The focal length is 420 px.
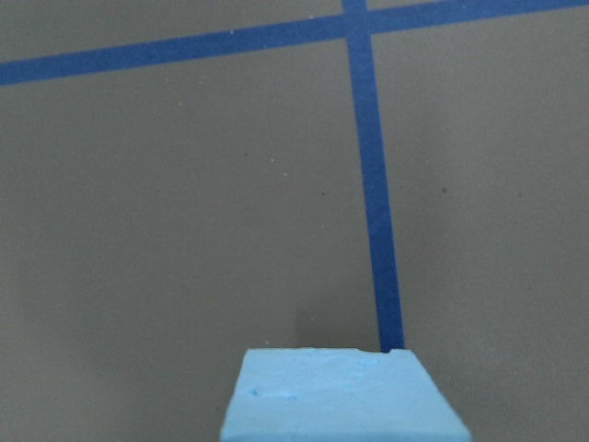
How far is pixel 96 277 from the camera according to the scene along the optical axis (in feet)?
0.579

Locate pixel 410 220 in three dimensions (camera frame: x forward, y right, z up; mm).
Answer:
(172, 47, 0)

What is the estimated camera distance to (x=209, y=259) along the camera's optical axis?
175 millimetres

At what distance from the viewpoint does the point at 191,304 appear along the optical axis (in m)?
0.175

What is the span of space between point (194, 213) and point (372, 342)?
0.295ft

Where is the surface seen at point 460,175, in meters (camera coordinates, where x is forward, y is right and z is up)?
(0.171, 0.067, 0.018)

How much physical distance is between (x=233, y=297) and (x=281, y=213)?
0.131 ft

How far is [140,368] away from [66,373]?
0.103 feet

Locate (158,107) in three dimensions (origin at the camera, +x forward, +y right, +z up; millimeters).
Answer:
(174, -56, 46)

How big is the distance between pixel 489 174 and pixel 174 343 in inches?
5.74

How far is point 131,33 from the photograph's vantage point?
174 millimetres

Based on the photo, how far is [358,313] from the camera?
17.3cm

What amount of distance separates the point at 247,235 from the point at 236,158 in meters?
0.032

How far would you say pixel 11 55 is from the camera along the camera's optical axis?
0.576ft

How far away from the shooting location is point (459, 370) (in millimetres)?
173

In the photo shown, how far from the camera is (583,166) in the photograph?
0.170 metres

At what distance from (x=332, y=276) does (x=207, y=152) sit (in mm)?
72

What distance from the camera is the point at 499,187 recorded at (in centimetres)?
17.1
